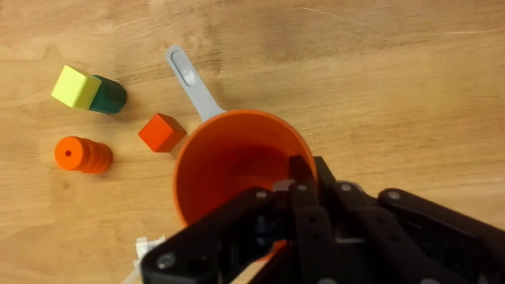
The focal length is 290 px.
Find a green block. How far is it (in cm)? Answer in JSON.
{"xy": [109, 96], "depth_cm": 31.7}
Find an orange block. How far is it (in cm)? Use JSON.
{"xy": [162, 132], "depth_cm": 30.0}
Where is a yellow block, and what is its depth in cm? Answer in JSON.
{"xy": [75, 87], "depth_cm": 28.2}
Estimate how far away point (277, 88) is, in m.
0.315
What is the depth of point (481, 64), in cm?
28.1
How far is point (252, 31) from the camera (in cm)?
32.2
